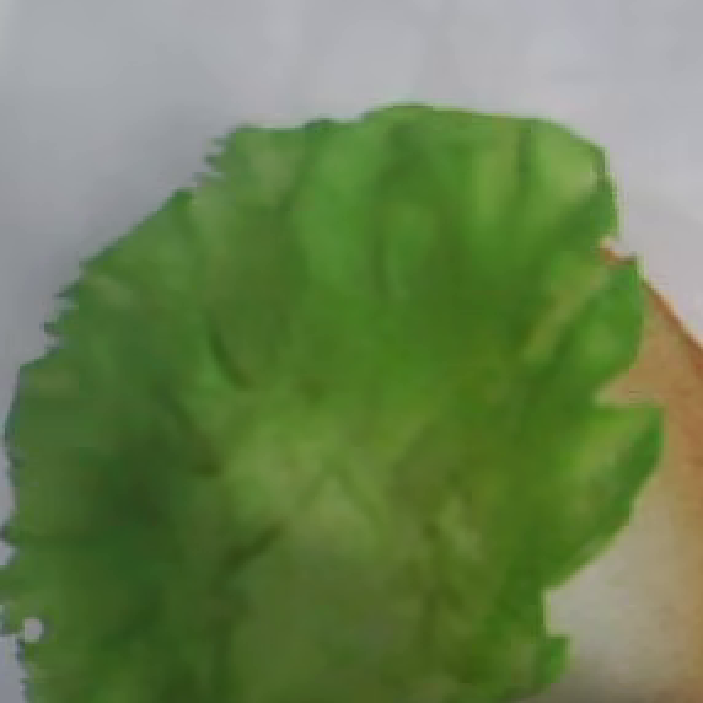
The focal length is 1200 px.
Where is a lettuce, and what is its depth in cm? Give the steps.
Pixel: (315, 448)
Opposite edges: (25, 679), (599, 252)
Apparent size = √((599 - 25)² + (679 - 252)²) = 715 px
True size ≈ 9.3 cm
Distance = focal length × true size / apparent size = 1200 × 9.3 / 715 = 15.6 cm
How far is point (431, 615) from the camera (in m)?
0.146
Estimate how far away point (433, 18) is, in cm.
16.9
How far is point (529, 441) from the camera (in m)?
0.144
